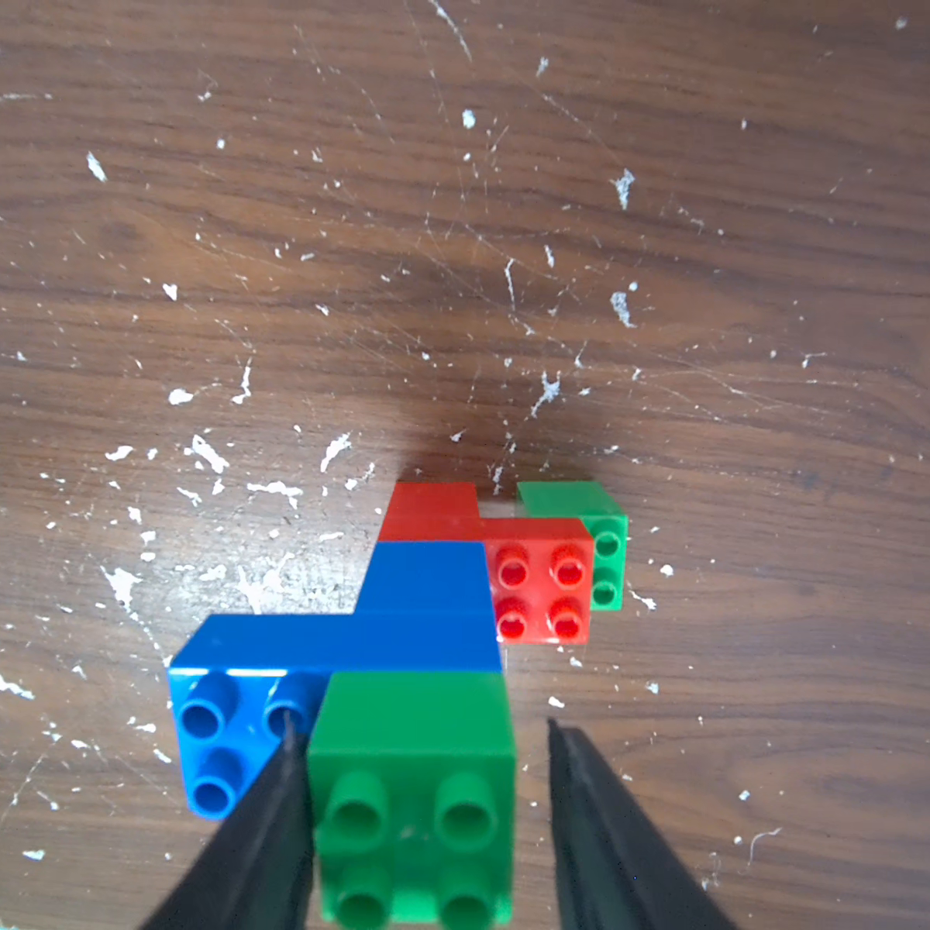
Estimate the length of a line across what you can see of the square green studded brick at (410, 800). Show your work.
True size ≈ 3.0 cm
Opposite edges: (312, 800), (514, 800)
Size in pixels = 514 − 312 = 202 px
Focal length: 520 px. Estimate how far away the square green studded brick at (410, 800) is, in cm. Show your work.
Depth = focal length × true size ÷ size in pixels = 520 × 3.0 ÷ 202 = 7.7 cm
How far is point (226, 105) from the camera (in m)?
0.18
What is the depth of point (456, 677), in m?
0.09
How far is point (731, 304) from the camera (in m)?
0.19
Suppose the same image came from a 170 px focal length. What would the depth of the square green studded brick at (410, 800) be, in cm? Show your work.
Depth = focal length × true size ÷ size in pixels = 170 × 3.0 ÷ 202 = 2.5 cm
